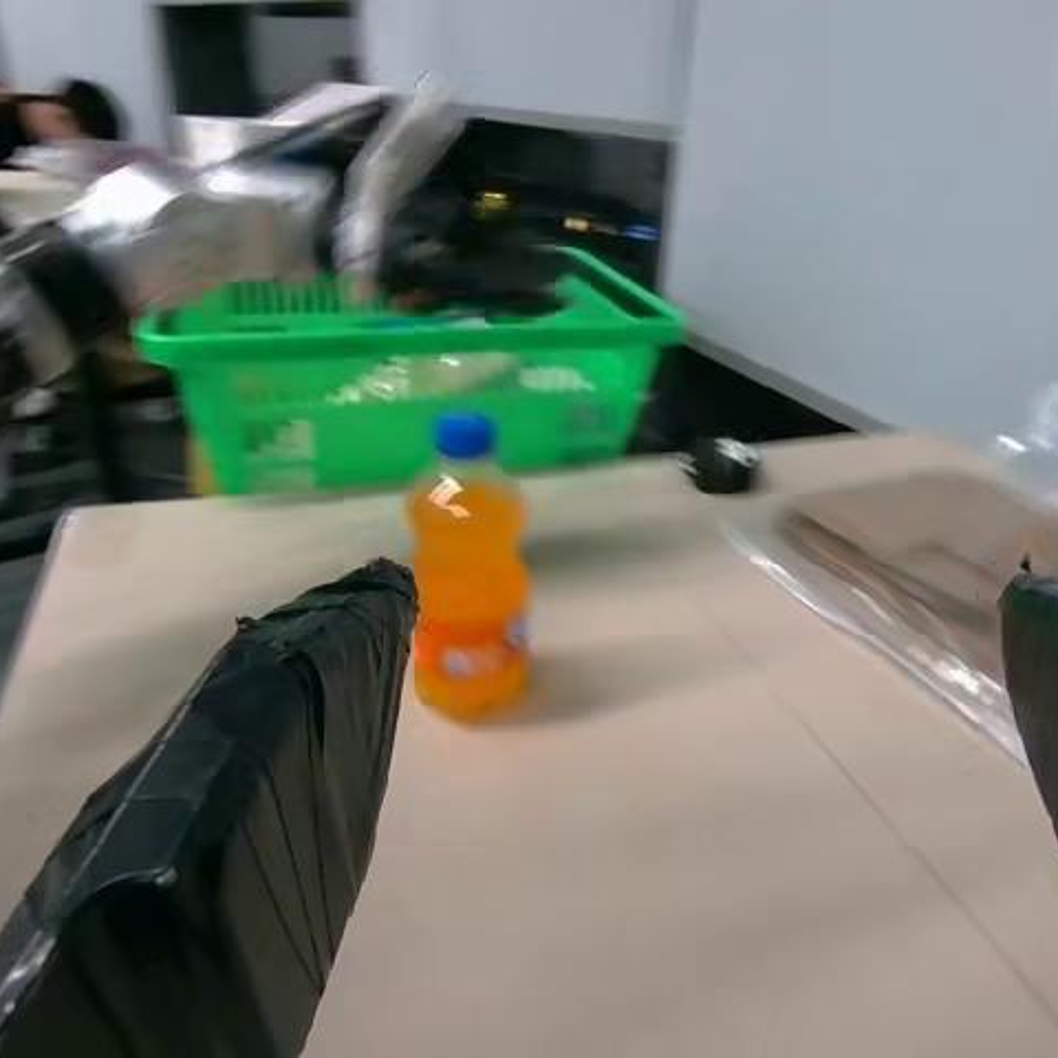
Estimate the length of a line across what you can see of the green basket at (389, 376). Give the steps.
Real size ≈ 34.7 cm
Edges: (183, 399), (661, 348)
Size in the image = √((661 - 183)² + (399 - 348)²) = 481 px
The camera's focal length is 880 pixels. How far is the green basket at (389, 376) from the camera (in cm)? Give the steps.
Depth = focal length × real size / size in the image = 880 × 34.7 / 481 = 63.5 cm
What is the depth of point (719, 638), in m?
0.50
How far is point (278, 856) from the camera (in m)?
0.07
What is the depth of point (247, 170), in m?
0.41
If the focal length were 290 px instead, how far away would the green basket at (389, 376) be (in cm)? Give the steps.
Depth = focal length × real size / size in the image = 290 × 34.7 / 481 = 20.9 cm
